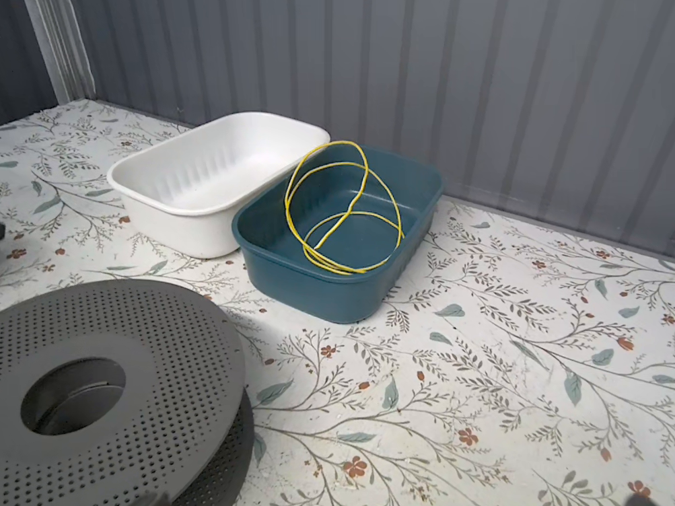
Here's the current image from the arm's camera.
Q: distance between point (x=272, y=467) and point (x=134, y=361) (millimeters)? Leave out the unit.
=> 115
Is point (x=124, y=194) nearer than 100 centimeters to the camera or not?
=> Yes
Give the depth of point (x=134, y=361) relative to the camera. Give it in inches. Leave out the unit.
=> 12.5
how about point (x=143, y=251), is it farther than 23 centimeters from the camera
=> Yes
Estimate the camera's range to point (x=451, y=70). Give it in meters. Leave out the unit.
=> 0.576
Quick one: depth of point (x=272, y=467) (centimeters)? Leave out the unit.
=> 32.7
